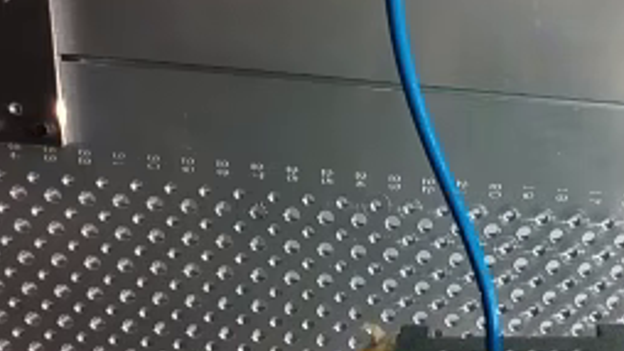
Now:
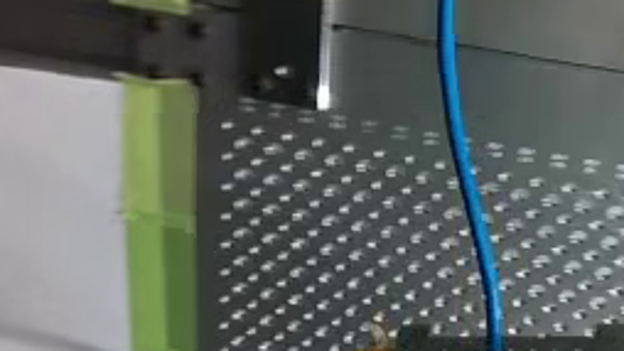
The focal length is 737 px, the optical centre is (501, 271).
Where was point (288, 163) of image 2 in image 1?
[38, 205]
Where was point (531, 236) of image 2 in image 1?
[312, 259]
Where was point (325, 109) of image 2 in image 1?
[68, 144]
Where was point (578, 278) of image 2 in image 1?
[366, 296]
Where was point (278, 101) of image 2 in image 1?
[14, 141]
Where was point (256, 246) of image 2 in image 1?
[15, 298]
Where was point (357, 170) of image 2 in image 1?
[115, 205]
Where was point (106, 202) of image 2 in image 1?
out of view
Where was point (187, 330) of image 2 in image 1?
out of view
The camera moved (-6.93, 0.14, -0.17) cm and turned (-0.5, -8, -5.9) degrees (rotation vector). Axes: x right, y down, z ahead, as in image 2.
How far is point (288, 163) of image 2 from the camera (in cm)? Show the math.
Same point in image 1: (38, 205)
Lens distortion: small
Without the rotation = (38, 205) rotated by (0.5, 8, 5.9) degrees = (179, 165)
Disparity in x = 179 - 288 = -109 px
Pixels from centre = 179 - 501 = -322 px
Depth = (focal length * move right - pixels from centre * move ahead) / disparity = (737 * (-6.93) - (-322) * (-0.17)) / (-109) = (-5107.41 - 54.74) / (-109) = -5162.15 / (-109) = 47.4 cm
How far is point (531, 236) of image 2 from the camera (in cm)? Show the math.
Same point in image 1: (312, 259)
Lens distortion: small
Without the rotation = (312, 259) rotated by (0.5, 8, 5.9) degrees = (421, 239)
Disparity in x = 421 - 531 = -110 px
Pixels from centre = 421 - 501 = -80 px
Depth = (focal length * move right - pixels from centre * move ahead) / disparity = (737 * (-6.93) - (-80) * (-0.17)) / (-110) = (-5107.41 - 13.6) / (-110) = -5121.01 / (-110) = 46.6 cm
